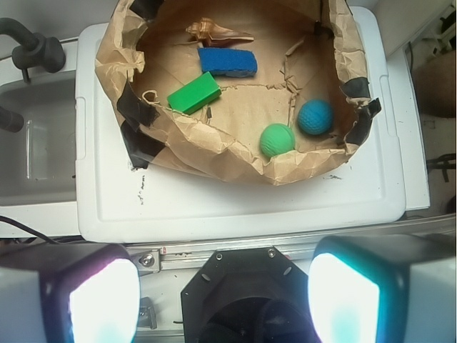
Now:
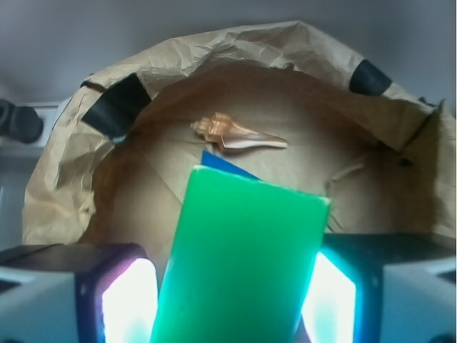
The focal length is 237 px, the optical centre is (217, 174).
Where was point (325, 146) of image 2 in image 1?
[280, 37]
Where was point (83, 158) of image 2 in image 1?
[132, 32]
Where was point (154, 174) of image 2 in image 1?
[163, 71]
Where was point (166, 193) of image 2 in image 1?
[175, 82]
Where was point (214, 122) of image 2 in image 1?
[202, 23]
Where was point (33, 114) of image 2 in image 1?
[59, 45]
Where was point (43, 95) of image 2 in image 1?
[65, 30]
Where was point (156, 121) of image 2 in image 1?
[159, 33]
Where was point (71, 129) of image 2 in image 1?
[124, 13]
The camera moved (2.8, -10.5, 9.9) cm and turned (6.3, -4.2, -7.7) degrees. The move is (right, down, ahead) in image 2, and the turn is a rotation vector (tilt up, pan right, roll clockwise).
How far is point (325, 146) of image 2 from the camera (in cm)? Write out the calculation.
Match in image 1: (280, 37)
Lens distortion: too large to triangulate
Depth by eye ≈ 20.7 cm
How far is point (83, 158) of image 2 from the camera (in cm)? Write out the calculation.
Match in image 1: (132, 32)
Lens distortion: too large to triangulate
Depth by eye ≈ 12.6 cm
